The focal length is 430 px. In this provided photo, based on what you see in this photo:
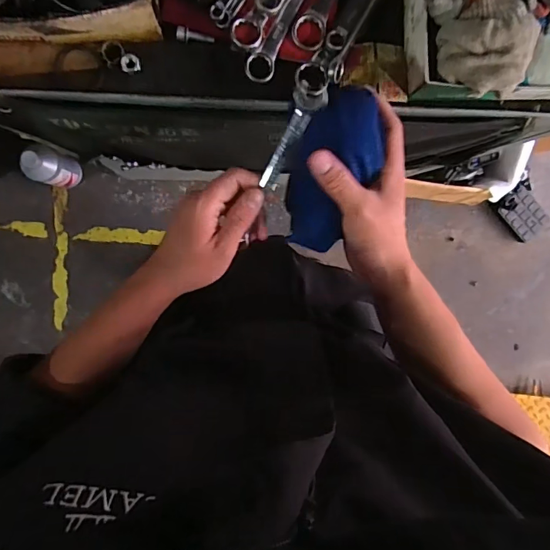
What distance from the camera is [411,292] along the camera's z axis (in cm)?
36.5

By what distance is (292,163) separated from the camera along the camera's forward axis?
364mm

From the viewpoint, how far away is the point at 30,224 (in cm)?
136.2

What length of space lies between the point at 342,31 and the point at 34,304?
1349mm

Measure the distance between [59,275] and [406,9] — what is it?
1294mm

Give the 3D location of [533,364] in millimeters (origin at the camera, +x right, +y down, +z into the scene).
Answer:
(942, 325, 1564)

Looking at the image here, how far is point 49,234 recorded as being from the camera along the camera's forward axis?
136.0 centimetres

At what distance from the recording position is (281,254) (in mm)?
478

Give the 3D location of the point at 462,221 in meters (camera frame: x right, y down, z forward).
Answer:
(0.646, -0.186, 1.481)

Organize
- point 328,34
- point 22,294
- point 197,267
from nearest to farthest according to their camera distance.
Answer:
point 197,267 → point 328,34 → point 22,294

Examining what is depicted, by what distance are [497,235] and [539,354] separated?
0.472 metres

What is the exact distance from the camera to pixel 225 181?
0.365 m

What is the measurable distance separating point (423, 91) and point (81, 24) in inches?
12.52

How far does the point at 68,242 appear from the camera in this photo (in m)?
1.368

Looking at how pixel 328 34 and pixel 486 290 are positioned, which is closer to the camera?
pixel 328 34

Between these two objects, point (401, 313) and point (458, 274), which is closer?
point (401, 313)

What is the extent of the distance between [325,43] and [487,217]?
1243 mm

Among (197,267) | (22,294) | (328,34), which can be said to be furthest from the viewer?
(22,294)

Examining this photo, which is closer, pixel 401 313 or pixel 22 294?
pixel 401 313

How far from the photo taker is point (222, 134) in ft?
1.580

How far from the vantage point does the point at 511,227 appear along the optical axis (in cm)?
146.7

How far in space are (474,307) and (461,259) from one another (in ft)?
0.589

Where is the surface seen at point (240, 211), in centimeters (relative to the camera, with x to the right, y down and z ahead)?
(-3.0, -5.4, 36.6)
